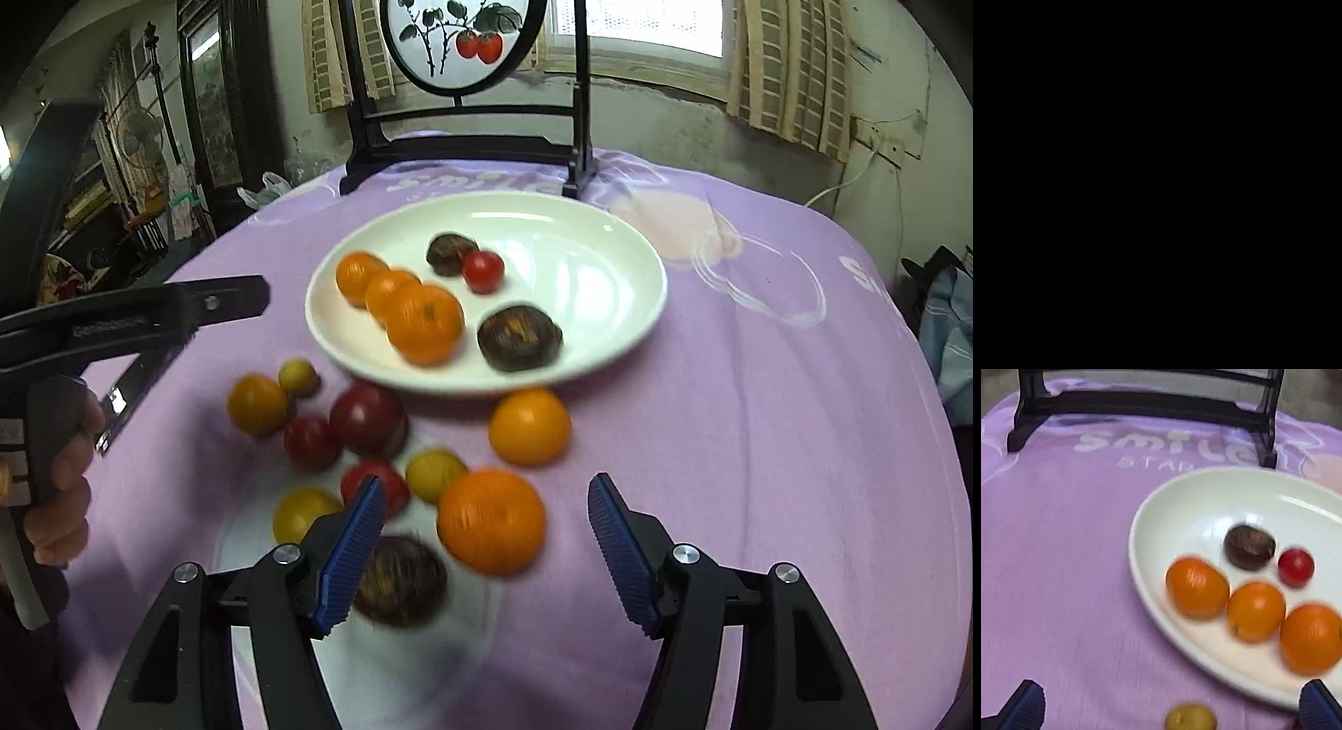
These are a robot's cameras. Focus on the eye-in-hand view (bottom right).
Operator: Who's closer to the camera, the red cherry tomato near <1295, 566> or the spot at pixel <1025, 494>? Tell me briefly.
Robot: The red cherry tomato near <1295, 566> is in front.
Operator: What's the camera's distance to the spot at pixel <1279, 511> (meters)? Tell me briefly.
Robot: 0.323 m.
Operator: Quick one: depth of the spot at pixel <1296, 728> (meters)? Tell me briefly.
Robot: 0.150 m, roughly.
